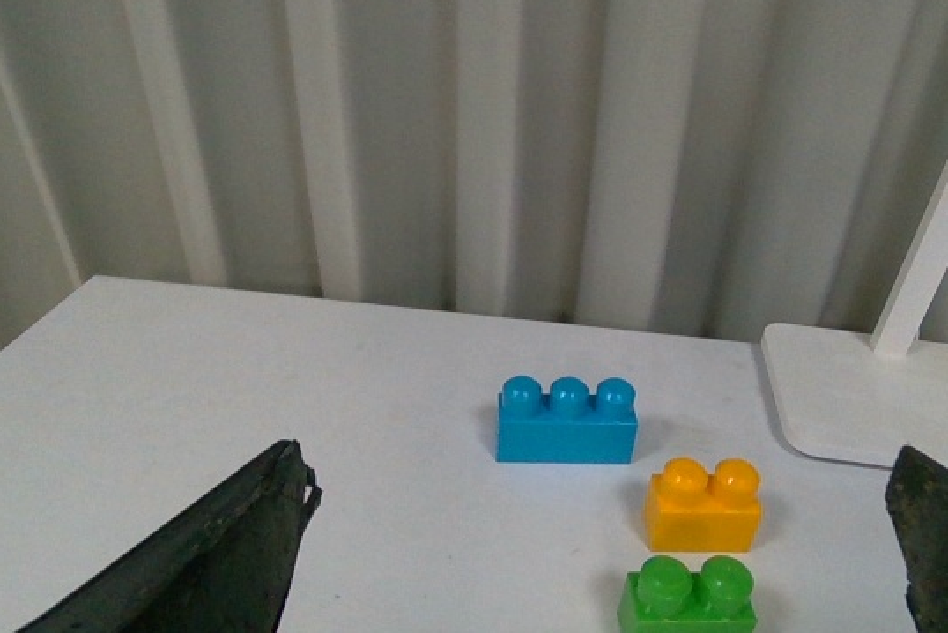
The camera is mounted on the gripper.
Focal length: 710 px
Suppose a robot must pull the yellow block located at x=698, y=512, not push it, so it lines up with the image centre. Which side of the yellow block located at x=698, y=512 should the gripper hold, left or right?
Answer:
Left.
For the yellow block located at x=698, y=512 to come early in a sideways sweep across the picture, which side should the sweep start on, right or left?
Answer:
Right.
